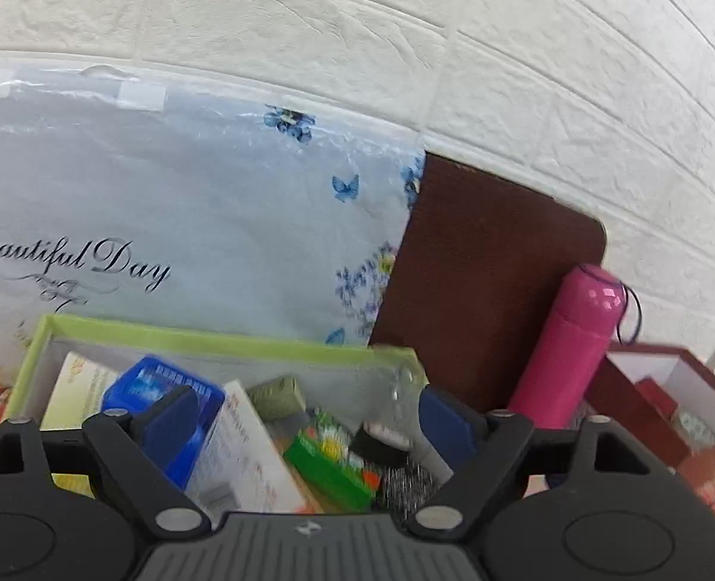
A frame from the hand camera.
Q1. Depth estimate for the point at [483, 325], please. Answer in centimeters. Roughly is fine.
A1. Depth: 37 cm.

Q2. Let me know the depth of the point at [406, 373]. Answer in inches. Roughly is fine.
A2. It's about 13 in away.

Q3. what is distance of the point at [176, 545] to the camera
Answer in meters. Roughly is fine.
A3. Somewhere near 0.05 m.

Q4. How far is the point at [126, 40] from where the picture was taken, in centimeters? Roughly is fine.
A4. About 22 cm from the camera.

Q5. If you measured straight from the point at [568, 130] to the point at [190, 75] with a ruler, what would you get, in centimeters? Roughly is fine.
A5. It comes to 29 cm.

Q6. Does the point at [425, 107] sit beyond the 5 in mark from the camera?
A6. yes

